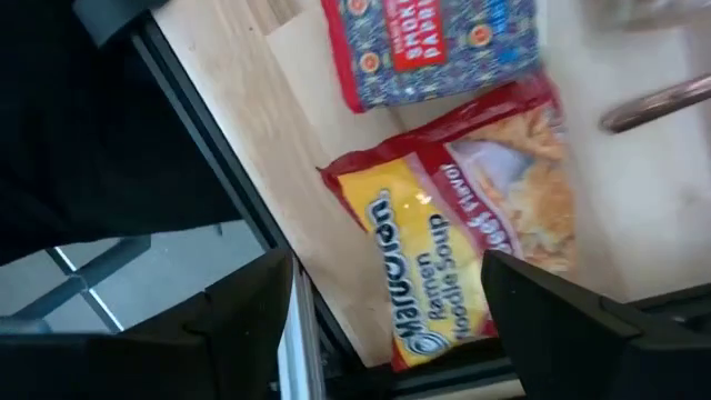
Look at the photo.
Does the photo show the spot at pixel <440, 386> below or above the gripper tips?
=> below
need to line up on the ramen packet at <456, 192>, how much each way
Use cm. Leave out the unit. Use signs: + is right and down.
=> [+3.3, -0.4]
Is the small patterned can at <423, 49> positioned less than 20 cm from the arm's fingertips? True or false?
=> true
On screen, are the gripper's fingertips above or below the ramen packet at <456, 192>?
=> below
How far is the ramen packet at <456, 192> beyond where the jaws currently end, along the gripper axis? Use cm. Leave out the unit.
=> 5.2
